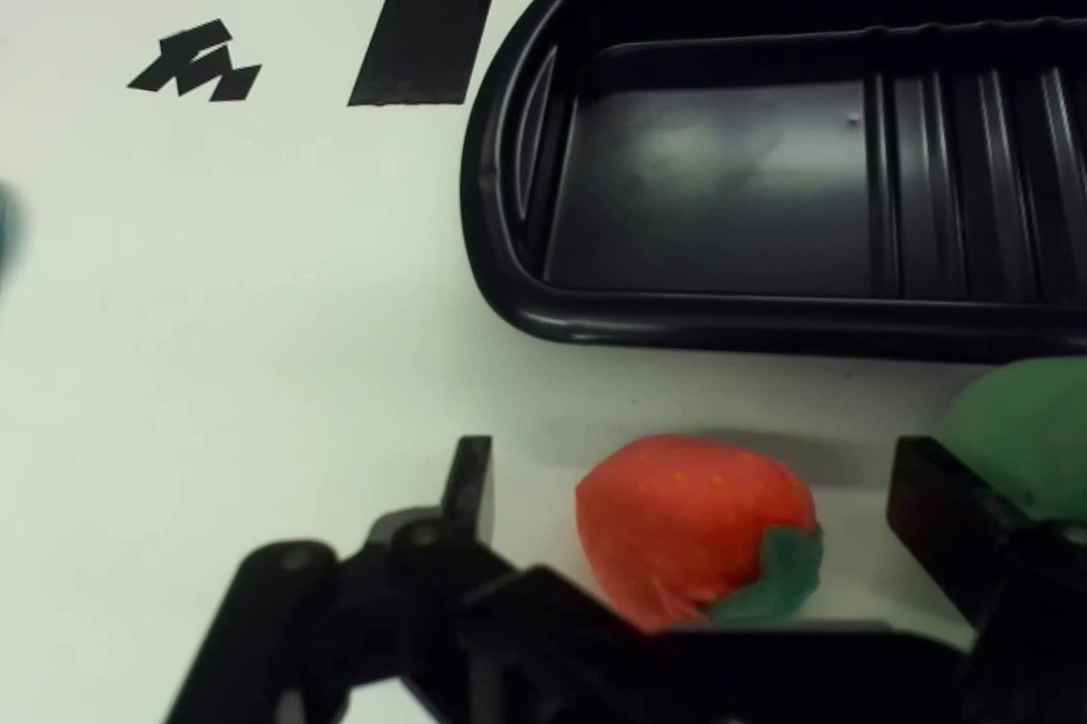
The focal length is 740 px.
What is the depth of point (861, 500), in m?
0.189
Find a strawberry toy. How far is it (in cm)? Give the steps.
Position in the image: (694, 523)
Edge pixels: (577, 536), (819, 525)
Size in pixels = √((819 − 577)² + (536 − 525)²) = 242 px
Actual size ≈ 5.4 cm
Distance = focal length × actual size ÷ size in pixels = 740 × 5.4 ÷ 242 = 16.5 cm
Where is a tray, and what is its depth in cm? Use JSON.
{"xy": [705, 192], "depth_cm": 23.9}
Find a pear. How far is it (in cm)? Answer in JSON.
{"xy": [1075, 433], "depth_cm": 13.3}
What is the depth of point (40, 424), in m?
0.254
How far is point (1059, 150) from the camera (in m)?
0.220
